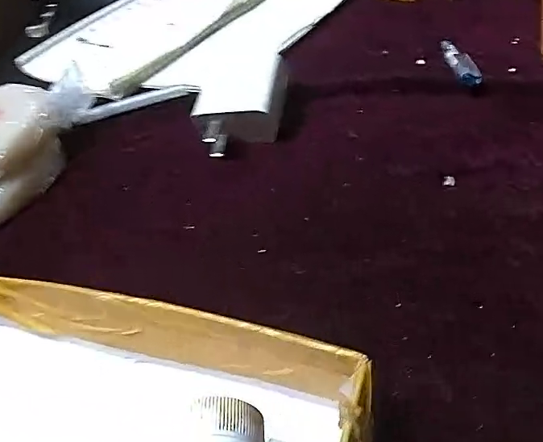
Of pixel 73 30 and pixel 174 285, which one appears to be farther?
pixel 73 30

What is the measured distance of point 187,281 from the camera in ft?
0.746

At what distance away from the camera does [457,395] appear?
165mm

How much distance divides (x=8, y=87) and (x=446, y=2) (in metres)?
0.363

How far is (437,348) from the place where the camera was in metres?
0.179

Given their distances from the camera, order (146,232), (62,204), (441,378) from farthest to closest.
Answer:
(62,204)
(146,232)
(441,378)

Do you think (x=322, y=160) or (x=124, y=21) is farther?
(x=124, y=21)

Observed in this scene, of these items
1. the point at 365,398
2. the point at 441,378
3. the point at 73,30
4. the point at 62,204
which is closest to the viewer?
the point at 365,398

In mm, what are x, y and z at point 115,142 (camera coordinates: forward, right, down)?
(328, -104, -57)

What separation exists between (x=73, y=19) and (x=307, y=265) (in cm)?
145.0

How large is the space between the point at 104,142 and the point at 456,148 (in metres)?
0.227

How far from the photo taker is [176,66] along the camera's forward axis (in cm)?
37.9

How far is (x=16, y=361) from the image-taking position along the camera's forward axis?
210 millimetres

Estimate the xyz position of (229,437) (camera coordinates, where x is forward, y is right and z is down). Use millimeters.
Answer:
(109, -9, 51)

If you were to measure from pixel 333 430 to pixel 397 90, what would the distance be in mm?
217

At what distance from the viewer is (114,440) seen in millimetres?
172

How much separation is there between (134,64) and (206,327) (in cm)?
29.5

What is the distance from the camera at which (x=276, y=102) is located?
0.943 feet

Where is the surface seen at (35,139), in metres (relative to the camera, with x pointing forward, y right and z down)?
(0.306, -0.154, -0.062)

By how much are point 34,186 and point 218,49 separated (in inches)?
7.05

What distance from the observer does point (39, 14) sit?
1.368m

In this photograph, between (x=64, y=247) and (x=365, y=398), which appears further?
(x=64, y=247)

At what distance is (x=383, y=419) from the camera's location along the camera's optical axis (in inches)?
6.46
